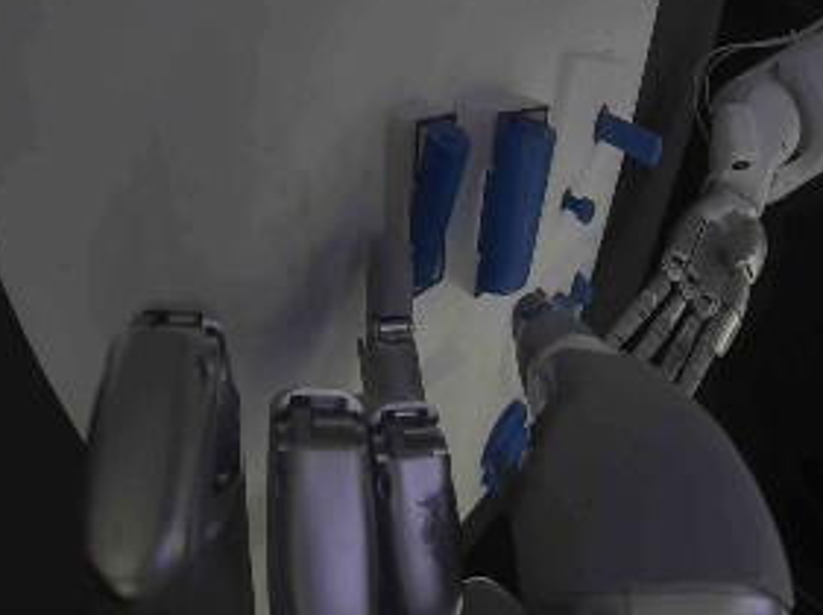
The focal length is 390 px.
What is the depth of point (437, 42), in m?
0.124
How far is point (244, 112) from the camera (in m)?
0.086
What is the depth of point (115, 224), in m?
0.070
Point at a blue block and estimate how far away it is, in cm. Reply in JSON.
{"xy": [516, 188], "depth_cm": 15.1}
